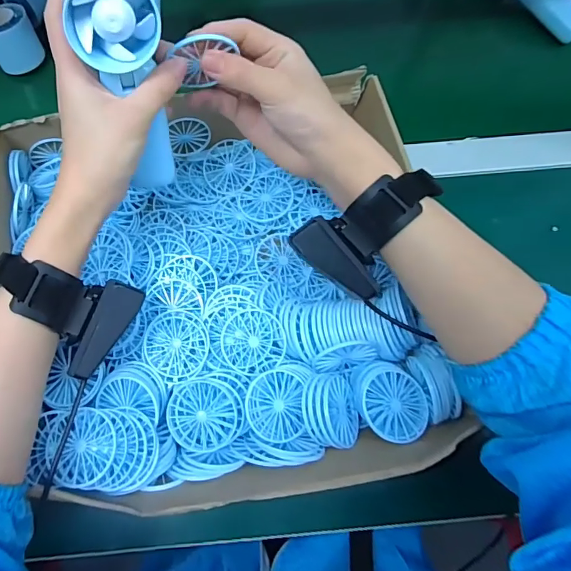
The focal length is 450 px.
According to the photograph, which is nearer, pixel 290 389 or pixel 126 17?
pixel 126 17

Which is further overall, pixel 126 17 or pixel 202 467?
pixel 202 467

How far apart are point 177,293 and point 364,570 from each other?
1.003 ft

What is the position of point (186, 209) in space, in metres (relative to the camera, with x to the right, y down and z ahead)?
(-0.098, -0.074, 0.411)

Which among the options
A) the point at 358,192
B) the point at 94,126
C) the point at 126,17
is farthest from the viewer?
the point at 358,192

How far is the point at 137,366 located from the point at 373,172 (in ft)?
0.73

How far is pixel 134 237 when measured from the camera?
37.4 centimetres

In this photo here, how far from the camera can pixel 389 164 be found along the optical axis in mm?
315

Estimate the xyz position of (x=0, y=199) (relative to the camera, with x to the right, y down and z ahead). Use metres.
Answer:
(-0.236, -0.071, 0.325)

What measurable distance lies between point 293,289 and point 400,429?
132mm

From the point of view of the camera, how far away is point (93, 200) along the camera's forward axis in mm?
263

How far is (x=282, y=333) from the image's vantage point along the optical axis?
14.36 inches

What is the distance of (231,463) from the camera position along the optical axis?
1.071 ft

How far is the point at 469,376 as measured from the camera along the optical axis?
1.034 feet

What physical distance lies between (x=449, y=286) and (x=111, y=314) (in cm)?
21.9

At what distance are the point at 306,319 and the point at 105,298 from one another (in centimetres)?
16.1

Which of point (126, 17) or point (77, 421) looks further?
point (77, 421)

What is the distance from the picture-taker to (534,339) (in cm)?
29.5

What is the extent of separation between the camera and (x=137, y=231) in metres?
0.39

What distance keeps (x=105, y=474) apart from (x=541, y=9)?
66.8 cm

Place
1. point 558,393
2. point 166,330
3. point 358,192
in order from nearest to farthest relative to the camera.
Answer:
point 558,393 < point 358,192 < point 166,330

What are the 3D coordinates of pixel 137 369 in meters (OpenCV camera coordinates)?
(-0.118, 0.064, 0.336)

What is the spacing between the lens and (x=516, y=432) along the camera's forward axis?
313 mm
